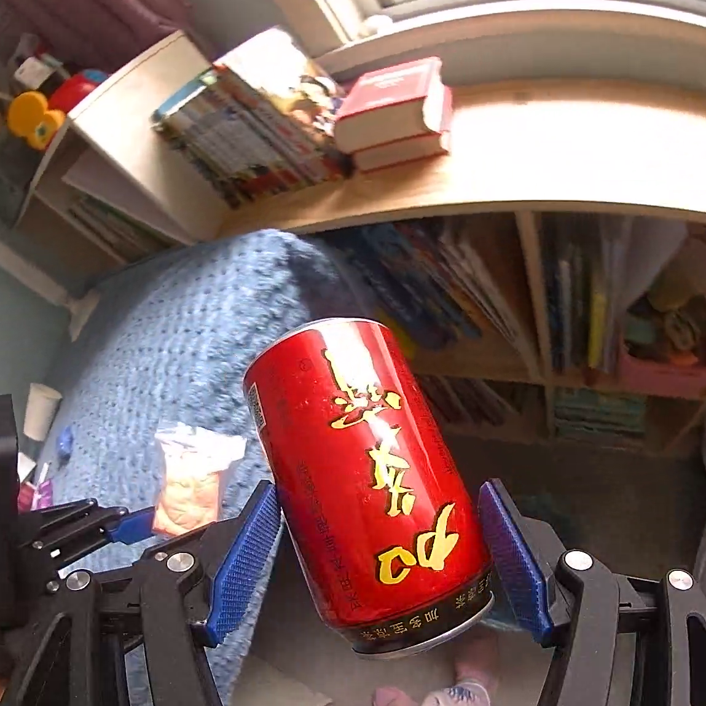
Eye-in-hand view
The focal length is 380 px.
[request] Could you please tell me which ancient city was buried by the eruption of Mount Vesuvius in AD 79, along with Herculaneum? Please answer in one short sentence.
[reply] The city of Pompeii was buried along with Herculaneum.
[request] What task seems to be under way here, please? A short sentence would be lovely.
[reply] Someone or a robot seems to be picking up and moving a drink can with a gripper.
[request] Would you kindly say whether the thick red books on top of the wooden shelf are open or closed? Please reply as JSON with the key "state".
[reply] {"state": "closed"}
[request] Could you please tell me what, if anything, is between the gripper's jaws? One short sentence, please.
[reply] The gripper is holding a red drink can with yellow characters on it.
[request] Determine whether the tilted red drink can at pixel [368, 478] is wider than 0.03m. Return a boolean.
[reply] true
